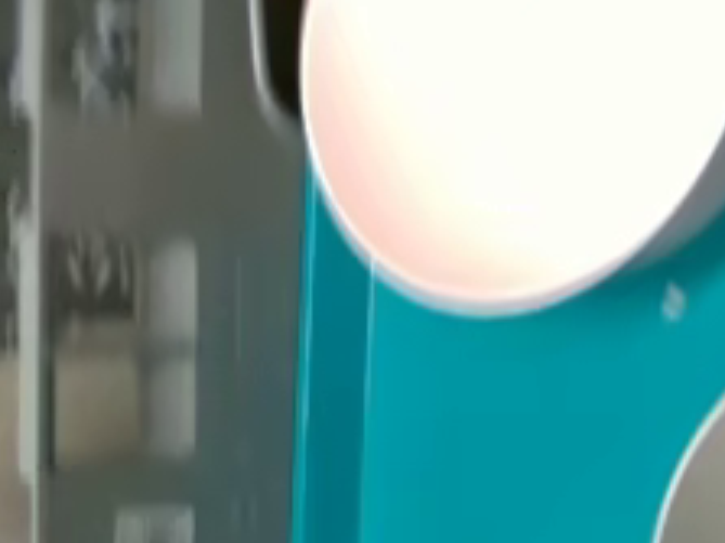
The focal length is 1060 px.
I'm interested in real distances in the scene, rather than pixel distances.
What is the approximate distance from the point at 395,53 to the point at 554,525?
127mm

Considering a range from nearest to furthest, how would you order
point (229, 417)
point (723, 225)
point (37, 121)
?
point (723, 225) → point (37, 121) → point (229, 417)

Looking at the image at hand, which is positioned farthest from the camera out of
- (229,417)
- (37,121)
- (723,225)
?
(229,417)

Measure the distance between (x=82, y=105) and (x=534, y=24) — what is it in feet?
0.381

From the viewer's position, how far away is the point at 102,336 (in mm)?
280

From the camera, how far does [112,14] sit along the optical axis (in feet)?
0.939

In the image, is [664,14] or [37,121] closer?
[664,14]

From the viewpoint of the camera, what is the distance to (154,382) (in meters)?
0.292

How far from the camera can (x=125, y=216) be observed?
284 millimetres

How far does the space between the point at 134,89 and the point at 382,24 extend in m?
0.071

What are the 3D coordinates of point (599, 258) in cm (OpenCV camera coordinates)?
(4.8, -0.2, 21.6)

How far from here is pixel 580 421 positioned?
10.56 inches

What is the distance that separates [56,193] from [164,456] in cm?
7.9

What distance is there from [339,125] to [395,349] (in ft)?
0.248

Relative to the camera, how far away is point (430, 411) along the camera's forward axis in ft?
0.995

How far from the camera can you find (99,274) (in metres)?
0.279

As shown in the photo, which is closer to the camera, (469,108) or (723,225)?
(723,225)

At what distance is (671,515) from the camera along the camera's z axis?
0.196 m

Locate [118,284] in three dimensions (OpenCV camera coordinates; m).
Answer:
(-0.066, 0.004, 0.285)

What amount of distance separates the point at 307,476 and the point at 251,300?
0.056 meters

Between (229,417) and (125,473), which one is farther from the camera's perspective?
(229,417)

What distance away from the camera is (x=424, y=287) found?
24.3 centimetres

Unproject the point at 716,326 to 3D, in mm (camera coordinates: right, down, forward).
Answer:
(81, 13, 244)
